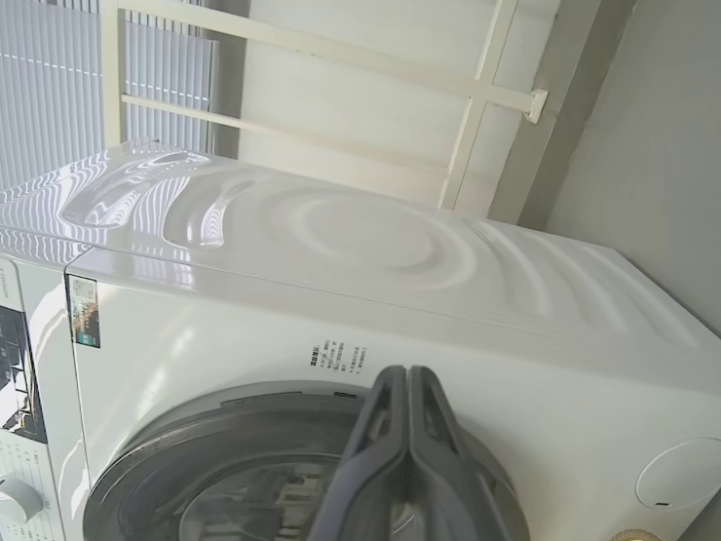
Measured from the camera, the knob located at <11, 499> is 48.2 cm away.
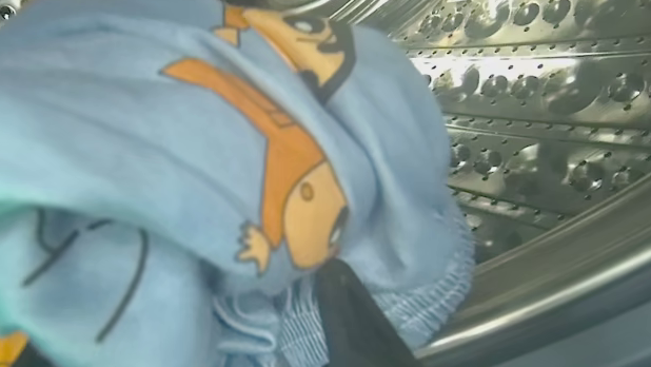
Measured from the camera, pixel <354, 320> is 8.7 cm away.
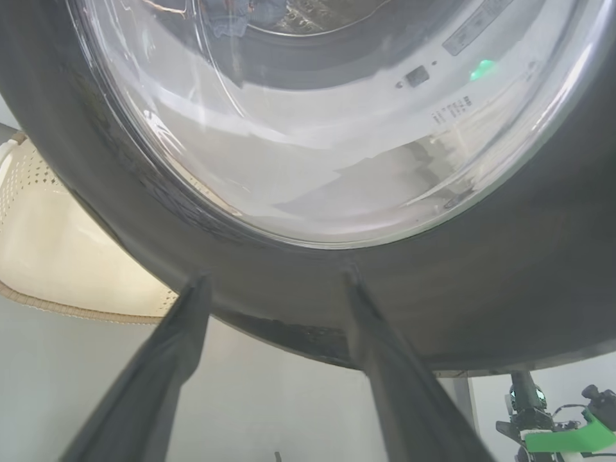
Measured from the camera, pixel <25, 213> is 39.5 cm away.
